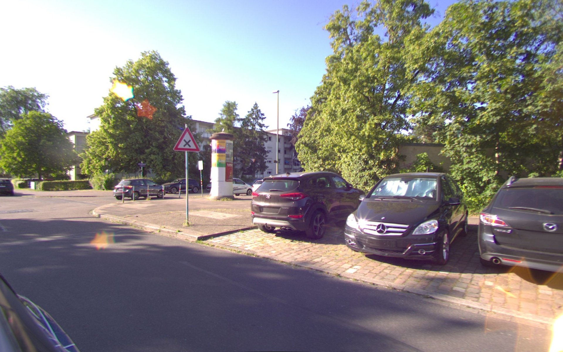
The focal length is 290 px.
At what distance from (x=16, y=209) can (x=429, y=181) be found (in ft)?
61.2

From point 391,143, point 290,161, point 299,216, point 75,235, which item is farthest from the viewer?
point 290,161

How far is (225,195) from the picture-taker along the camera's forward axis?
18.4 metres

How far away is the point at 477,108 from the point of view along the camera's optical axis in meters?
8.97

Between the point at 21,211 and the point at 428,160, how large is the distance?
1793 centimetres

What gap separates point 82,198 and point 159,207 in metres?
12.8

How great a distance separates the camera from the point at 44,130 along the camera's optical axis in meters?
45.2

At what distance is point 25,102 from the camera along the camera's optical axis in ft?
212

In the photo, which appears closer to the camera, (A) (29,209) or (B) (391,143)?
(B) (391,143)

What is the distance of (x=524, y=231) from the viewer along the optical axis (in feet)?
12.9

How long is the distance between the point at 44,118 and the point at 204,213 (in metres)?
46.6

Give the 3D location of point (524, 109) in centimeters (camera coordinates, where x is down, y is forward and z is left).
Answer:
(-188, 862, -729)

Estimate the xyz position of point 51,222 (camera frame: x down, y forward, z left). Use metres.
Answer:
(1.62, 10.24, 7.91)

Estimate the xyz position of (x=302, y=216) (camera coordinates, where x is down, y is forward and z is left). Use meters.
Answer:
(0.93, 6.80, -0.60)

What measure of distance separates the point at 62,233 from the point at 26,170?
4442 cm

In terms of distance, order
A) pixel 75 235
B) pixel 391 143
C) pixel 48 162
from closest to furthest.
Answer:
pixel 75 235, pixel 391 143, pixel 48 162

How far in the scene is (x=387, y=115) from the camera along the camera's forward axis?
12328 mm

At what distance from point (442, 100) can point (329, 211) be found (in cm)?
514

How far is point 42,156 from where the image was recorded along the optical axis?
4079 cm

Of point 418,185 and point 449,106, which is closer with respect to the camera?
point 418,185

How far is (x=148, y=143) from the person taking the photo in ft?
123

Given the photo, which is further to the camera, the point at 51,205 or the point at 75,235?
the point at 51,205

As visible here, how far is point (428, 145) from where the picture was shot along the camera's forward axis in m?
12.2
